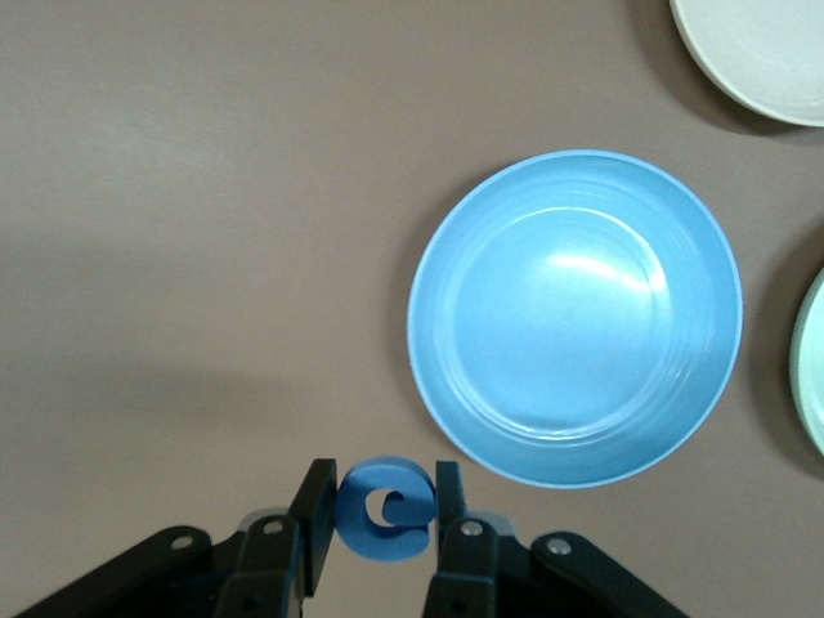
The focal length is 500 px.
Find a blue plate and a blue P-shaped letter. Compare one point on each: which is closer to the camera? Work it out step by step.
Blue plate: at (576, 303), depth: about 30.9 cm
Blue P-shaped letter: at (410, 501), depth: about 14.5 cm
Depths: 14.5 < 30.9
Closer to the camera: blue P-shaped letter
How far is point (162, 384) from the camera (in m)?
0.304
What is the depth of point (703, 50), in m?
0.279
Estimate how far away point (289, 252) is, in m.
0.299
